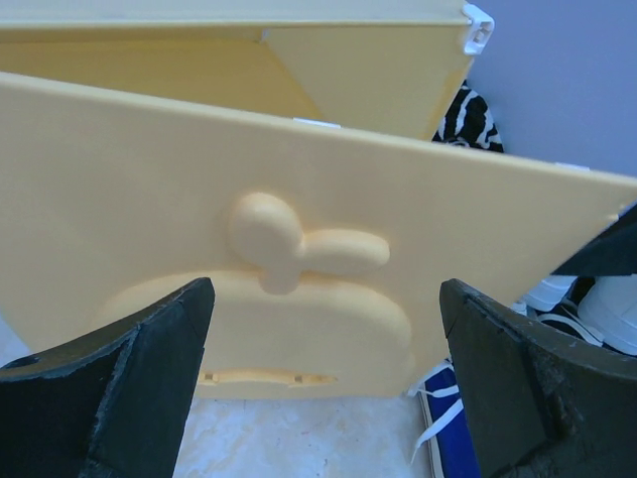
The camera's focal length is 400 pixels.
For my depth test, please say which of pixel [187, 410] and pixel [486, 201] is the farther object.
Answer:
The more distant is pixel [486, 201].
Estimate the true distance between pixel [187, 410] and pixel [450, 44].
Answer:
I get 28.6 centimeters.
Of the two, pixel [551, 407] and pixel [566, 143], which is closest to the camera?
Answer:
Pixel [551, 407] sits closer.
